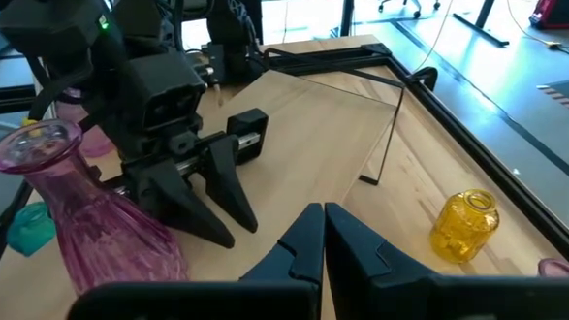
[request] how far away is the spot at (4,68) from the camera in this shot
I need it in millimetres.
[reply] 2568 millimetres
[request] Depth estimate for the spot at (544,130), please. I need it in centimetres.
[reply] 188 centimetres
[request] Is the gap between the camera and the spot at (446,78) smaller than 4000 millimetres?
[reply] yes
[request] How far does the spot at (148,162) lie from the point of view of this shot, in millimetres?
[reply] 235 millimetres
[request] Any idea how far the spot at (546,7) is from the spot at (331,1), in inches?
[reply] 78 inches
